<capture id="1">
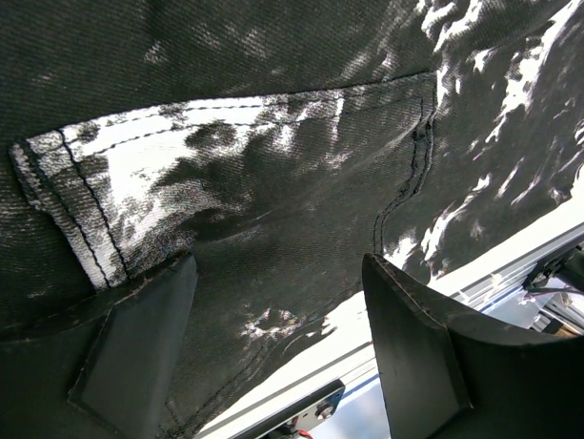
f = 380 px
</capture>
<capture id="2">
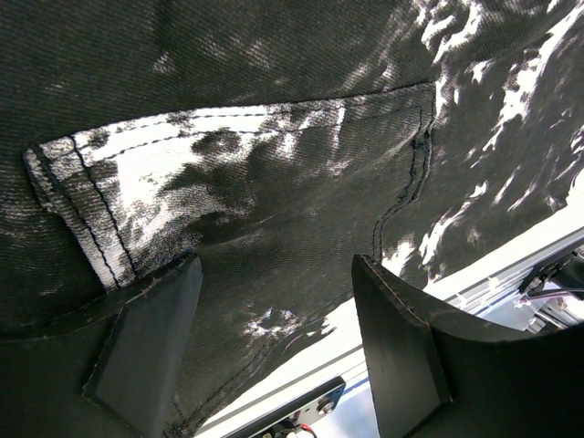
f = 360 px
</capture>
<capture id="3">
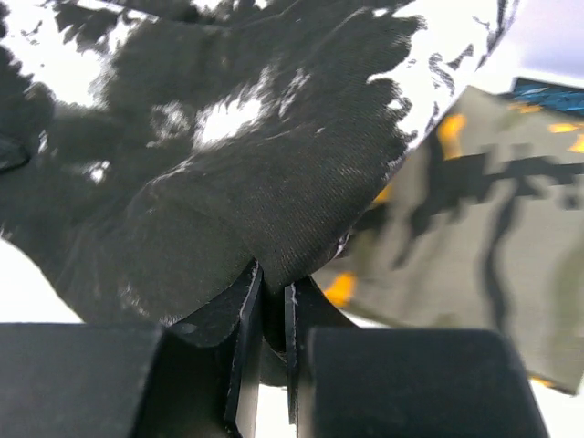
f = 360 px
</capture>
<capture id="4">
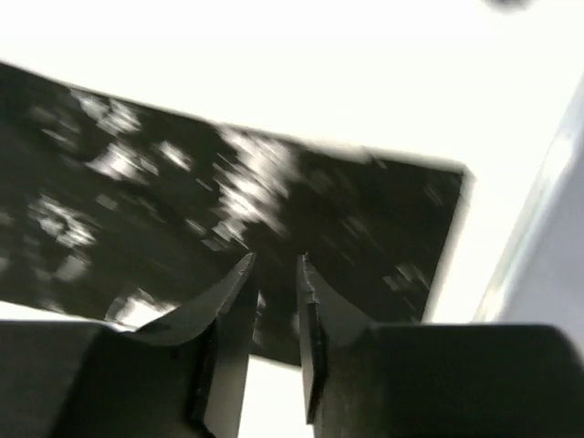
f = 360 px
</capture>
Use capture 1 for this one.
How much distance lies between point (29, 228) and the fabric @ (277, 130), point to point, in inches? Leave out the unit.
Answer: 3.2
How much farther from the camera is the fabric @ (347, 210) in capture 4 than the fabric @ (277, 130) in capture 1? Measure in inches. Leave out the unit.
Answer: 3.7
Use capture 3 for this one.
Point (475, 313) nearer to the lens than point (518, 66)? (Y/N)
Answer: Y.
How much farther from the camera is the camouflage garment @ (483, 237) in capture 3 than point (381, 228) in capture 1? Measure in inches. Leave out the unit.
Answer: 3.5
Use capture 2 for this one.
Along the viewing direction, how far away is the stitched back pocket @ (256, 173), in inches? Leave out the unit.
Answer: 5.1
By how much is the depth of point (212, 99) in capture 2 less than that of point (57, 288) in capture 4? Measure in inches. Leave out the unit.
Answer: 5.9
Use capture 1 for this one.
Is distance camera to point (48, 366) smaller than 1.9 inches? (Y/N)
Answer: N.
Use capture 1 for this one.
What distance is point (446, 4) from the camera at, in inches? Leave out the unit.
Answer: 5.7
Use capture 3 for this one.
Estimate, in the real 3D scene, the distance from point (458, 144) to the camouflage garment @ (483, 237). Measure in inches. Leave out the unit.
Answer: 3.4
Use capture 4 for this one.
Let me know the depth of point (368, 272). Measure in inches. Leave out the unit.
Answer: 9.3
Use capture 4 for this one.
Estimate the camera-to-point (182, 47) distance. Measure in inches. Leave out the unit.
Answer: 8.1
